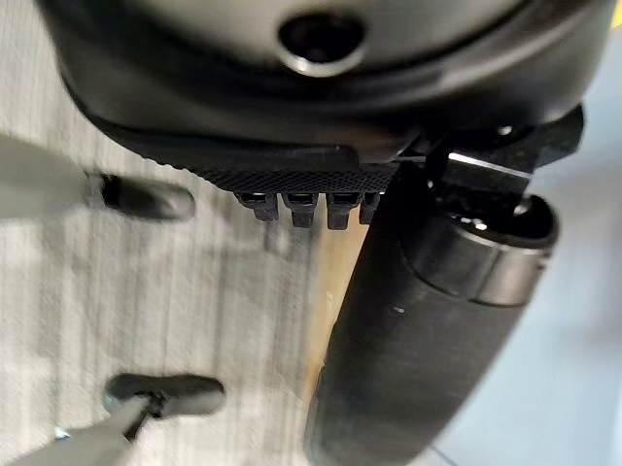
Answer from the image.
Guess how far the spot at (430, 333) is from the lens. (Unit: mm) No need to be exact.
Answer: Roughly 67 millimetres.
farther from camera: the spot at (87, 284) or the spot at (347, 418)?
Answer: The spot at (87, 284).
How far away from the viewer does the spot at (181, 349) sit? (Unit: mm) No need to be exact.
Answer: Roughly 516 millimetres.
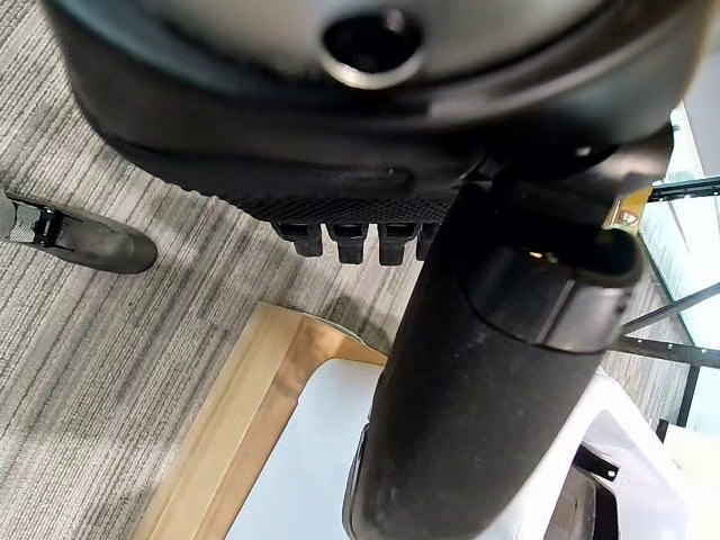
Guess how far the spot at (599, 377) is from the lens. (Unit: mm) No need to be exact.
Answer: Roughly 203 millimetres.
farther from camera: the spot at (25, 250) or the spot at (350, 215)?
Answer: The spot at (25, 250).
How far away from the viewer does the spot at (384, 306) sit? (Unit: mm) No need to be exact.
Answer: Roughly 668 millimetres.
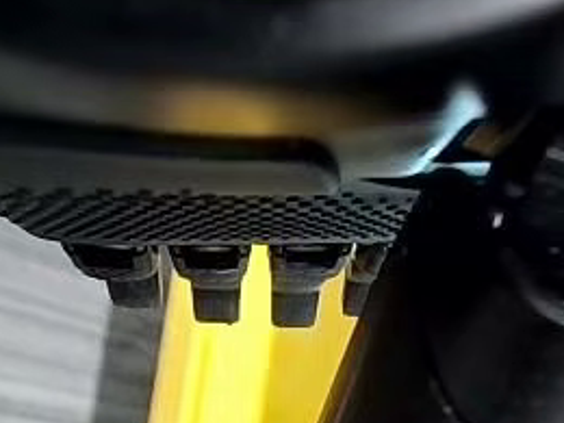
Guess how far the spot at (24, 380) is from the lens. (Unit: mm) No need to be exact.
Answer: Roughly 651 millimetres.
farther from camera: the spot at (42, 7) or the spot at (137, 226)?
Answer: The spot at (137, 226).
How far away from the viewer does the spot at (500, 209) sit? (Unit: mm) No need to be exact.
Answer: Roughly 63 millimetres.
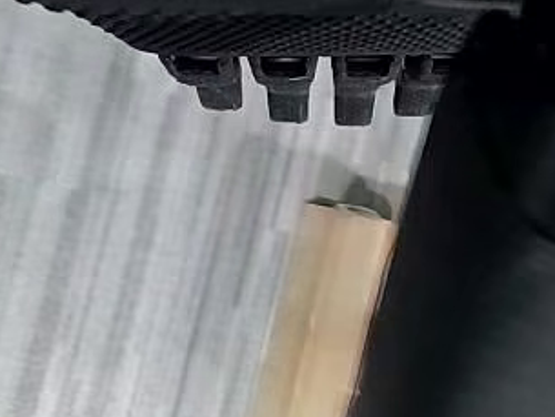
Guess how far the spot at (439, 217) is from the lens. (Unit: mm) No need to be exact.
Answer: Roughly 67 millimetres.
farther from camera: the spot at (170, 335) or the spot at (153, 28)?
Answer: The spot at (170, 335).
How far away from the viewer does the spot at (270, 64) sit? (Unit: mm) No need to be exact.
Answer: Roughly 152 millimetres.
